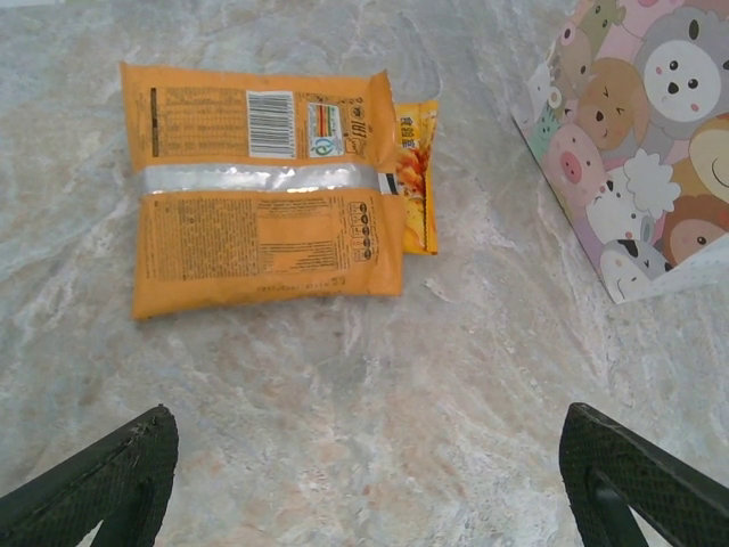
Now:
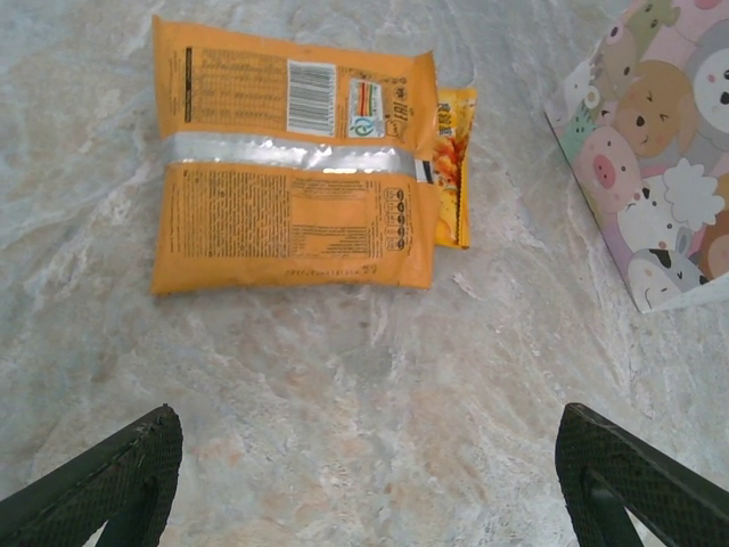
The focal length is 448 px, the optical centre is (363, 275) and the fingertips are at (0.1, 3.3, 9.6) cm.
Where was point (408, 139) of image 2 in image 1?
[368, 154]
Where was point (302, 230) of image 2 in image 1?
[270, 249]
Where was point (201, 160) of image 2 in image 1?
[169, 190]
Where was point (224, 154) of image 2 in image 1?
[192, 183]
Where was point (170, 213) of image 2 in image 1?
[144, 242]
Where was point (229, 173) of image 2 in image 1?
[196, 200]
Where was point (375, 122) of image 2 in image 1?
[334, 141]
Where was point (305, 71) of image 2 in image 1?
[264, 99]
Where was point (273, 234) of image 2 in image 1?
[243, 254]
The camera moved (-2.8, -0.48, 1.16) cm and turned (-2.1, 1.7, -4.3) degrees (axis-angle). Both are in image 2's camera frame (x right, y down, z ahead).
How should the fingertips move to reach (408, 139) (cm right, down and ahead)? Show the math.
Same point in image 1: (368, 154)
Lens distortion: small
Without the rotation = (368, 154) rotated by (2.1, -1.7, 4.3) degrees = (364, 136)
Disparity in x = 364 − 408 = -44 px
Pixels from centre = 364 − 363 = 1 px
Depth = (focal length × move right − pixels from centre × move ahead) / disparity = (448 × (-2.8) − 1 × 1.16) / (-44) = (-1254.4 − 1.16) / (-44) = -1255.56 / (-44) = 28.5 cm
Right of the camera = (x − centre x) × depth / focal length = (408 − 363) × 28.5 / 448 = 2.9 cm
Down from the camera = (y − centre y) × depth / focal length = (139 − 275) × 28.5 / 448 = -8.7 cm
From the fingertips = (right, down, depth) − fingertips = (2.9, -8.7, 28.5) − (0.1, 3.3, 9.6) = (2.8, -12.0, 18.9) cm
Between the fingers? no
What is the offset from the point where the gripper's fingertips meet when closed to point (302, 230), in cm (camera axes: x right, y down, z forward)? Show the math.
Same point in image 1: (270, 249)
Lens distortion: small
Without the rotation = (270, 249) rotated by (2.1, -1.7, 4.3) degrees = (259, 225)
Disparity in x = 259 − 302 = -43 px
Pixels from centre = 259 − 363 = -104 px
Depth = (focal length × move right − pixels from centre × move ahead) / disparity = (448 × (-2.8) − (-104) × 1.16) / (-43) = (-1254.4 − (-120.64)) / (-43) = -1133.76 / (-43) = 26.4 cm
Right of the camera = (x − centre x) × depth / focal length = (302 − 363) × 26.4 / 448 = -3.6 cm
Down from the camera = (y − centre y) × depth / focal length = (230 − 275) × 26.4 / 448 = -2.7 cm
From the fingertips = (right, down, depth) − fingertips = (-3.6, -2.7, 26.4) − (0.1, 3.3, 9.6) = (-3.7, -6.0, 16.8) cm
Between the fingers? no
